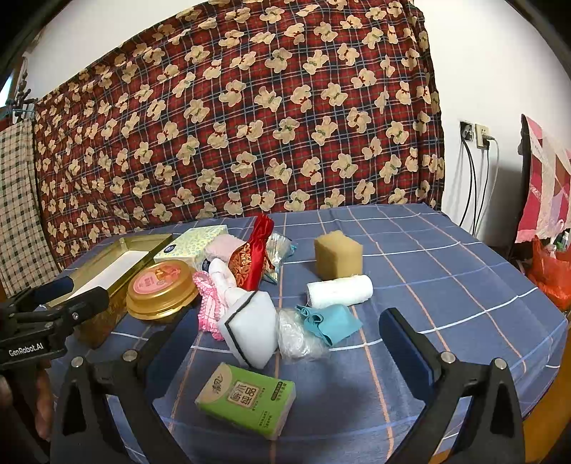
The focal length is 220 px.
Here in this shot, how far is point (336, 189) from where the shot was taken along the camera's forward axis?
0.603m

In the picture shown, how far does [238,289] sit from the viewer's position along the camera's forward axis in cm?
23.0

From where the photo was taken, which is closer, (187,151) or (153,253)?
(153,253)

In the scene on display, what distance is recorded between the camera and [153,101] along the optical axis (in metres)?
0.451

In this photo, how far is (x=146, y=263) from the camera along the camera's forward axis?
0.319 m

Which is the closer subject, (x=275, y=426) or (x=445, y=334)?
(x=275, y=426)

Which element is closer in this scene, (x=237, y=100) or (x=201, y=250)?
(x=201, y=250)

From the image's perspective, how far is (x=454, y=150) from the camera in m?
0.531

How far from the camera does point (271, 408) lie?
4.87 inches

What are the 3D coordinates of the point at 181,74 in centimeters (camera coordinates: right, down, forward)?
(-30.9, -49.4, 43.2)

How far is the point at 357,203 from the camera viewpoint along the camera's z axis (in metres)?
0.618

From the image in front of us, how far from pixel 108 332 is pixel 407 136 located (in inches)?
31.85

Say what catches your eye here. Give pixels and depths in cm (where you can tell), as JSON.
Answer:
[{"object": "green tissue packet", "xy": [246, 399], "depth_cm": 12.9}, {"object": "white roll", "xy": [339, 291], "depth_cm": 24.1}, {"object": "crumpled clear plastic bag", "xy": [296, 333]}, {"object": "yellow sponge", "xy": [337, 258], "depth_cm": 25.8}, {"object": "teal cloth", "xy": [332, 323], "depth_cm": 19.6}]

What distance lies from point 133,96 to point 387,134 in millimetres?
798

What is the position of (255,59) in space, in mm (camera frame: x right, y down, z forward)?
(-85, -480, 410)

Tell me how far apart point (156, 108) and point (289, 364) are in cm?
69.1

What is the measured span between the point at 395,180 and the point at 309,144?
0.278 metres

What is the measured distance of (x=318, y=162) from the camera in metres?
0.571
